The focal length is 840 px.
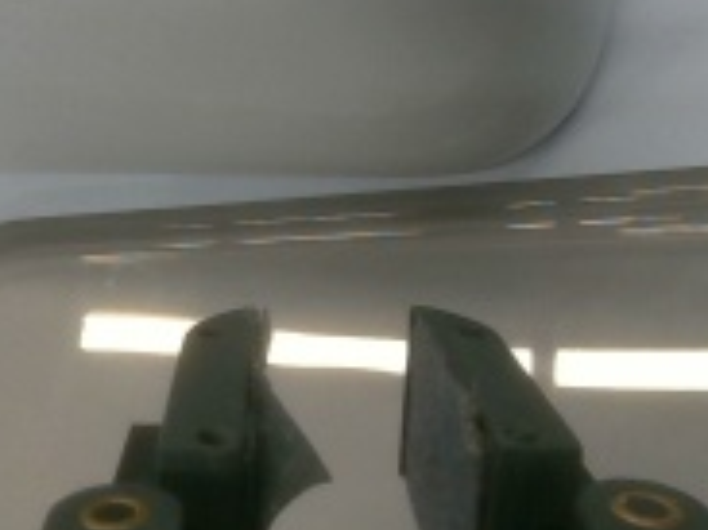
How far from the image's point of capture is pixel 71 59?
15.4 cm

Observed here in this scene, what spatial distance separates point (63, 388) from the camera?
19.3 cm

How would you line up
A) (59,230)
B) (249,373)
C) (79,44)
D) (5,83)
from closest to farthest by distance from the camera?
1. (249,373)
2. (79,44)
3. (5,83)
4. (59,230)

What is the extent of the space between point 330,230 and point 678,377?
0.075m

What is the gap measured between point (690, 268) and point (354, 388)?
65mm

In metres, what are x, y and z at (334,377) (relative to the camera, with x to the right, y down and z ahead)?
(-0.004, 0.023, 0.170)

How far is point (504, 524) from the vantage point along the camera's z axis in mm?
75

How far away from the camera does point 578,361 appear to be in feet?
0.509

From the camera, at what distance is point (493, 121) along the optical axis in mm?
159

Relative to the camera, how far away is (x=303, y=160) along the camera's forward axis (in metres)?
0.180

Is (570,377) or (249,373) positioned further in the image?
(570,377)

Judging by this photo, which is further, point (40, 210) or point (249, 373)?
point (40, 210)

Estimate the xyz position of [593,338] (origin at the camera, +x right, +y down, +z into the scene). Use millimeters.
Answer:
(42, 13, 156)

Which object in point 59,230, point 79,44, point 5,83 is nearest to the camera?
point 79,44

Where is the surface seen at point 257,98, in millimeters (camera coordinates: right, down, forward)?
(-18, -31, 157)

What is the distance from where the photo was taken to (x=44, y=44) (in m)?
0.149

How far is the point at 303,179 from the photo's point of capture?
195 mm

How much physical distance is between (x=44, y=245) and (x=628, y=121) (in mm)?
140

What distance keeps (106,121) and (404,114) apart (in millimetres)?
66

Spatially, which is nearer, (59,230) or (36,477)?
(36,477)

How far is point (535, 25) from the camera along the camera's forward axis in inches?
5.53

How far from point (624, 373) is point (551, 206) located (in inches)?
1.41

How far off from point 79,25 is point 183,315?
7.2 centimetres
